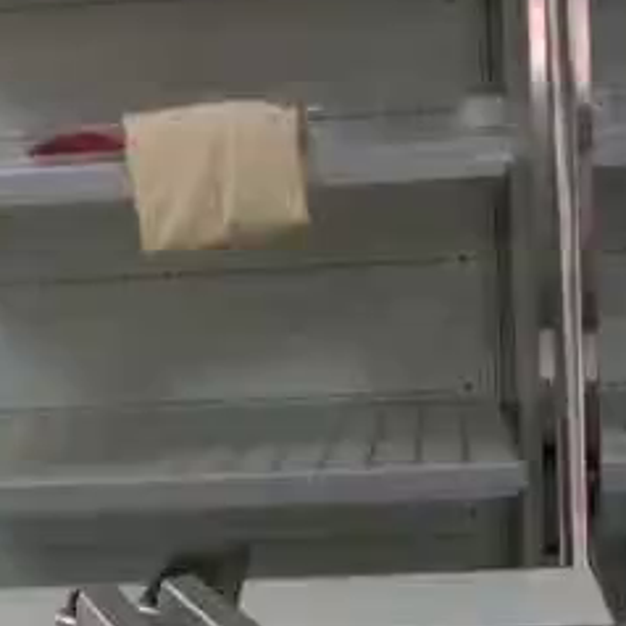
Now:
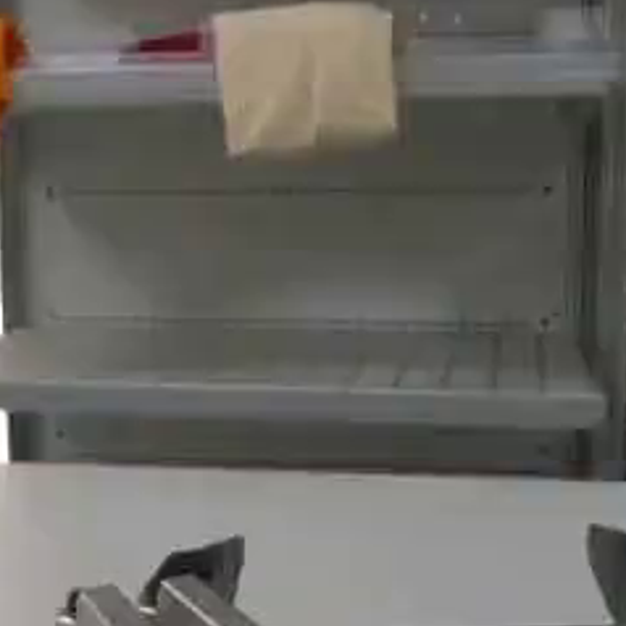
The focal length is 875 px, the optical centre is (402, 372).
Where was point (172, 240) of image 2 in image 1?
[95, 329]
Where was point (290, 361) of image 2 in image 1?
[218, 445]
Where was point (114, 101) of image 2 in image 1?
[28, 202]
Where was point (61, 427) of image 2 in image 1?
out of view
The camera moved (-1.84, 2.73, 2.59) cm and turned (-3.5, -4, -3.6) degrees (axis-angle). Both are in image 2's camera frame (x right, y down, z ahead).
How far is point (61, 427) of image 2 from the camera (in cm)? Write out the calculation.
Same point in image 1: out of view, so can't triangulate
Depth: about 142.6 cm
